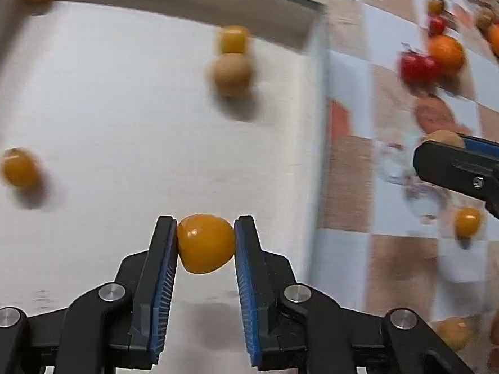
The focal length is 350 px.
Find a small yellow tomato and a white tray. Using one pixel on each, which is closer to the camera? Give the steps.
Small yellow tomato: pixel (205, 244), depth ≈ 11.2 cm
White tray: pixel (112, 113), depth ≈ 19.4 cm
Compare the depths: 11.2 < 19.4
Answer: small yellow tomato
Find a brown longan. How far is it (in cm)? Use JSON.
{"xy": [231, 73], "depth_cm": 18.9}
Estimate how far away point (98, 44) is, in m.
0.209
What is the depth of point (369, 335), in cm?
6.3
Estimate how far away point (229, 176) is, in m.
0.193
